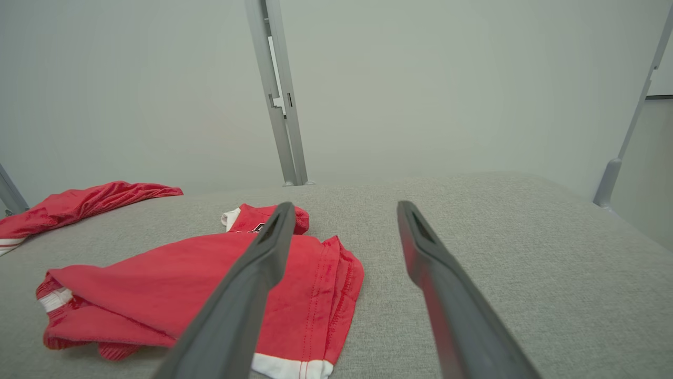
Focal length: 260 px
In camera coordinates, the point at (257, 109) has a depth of 73.1 centimeters.
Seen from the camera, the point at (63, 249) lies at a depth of 36.3 centimeters.
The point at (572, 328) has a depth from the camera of 20.1 centimeters.
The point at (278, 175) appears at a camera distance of 82.1 centimeters.
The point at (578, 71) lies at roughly 64.6 centimeters from the camera.
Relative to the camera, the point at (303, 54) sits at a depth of 65.4 centimeters.
